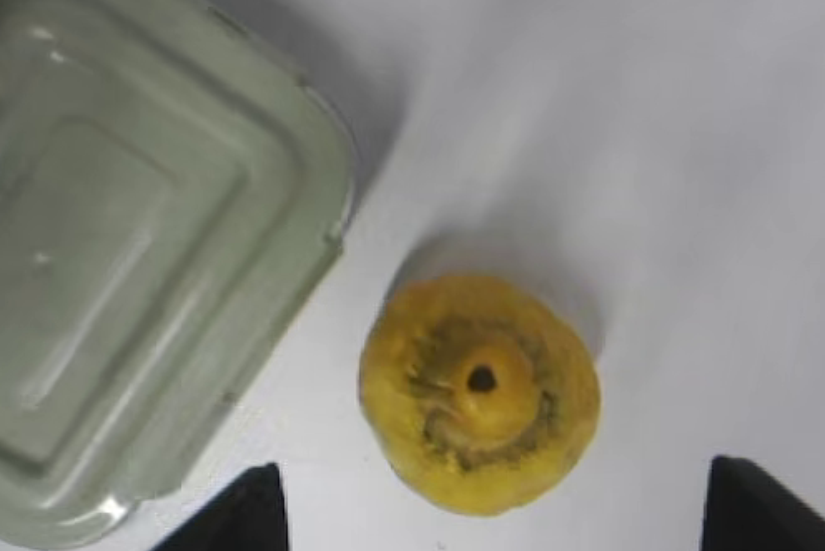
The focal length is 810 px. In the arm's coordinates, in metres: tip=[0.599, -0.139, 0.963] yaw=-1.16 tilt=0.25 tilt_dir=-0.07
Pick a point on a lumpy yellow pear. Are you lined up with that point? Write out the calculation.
Lumpy yellow pear: at (479, 395)
Spot straight below the gripper: (455, 396)
Error right in the image ≈ 0.006 m
Error up in the image ≈ 0.001 m
Image right, in the arm's axes = (cos(yaw), sin(yaw)) = (cos(-1.16), sin(-1.16)) = (0.399, -0.917)
Image up, in the arm's axes = (-sin(yaw), cos(yaw)) = (0.917, 0.399)
Move = error right * image right + error up * image up = 0.006 * (0.399, -0.917) + 0.001 * (0.917, 0.399) = (0.003, -0.005) m
Target = tip + move = (0.599, -0.139) + (0.003, -0.005) = (0.602, -0.144) m
Length of the move = sqrt(0.003^2 + (-0.005)^2) = 0.006 m
Lined up (within 0.02 m)? 0.006 < 0.02, so yes
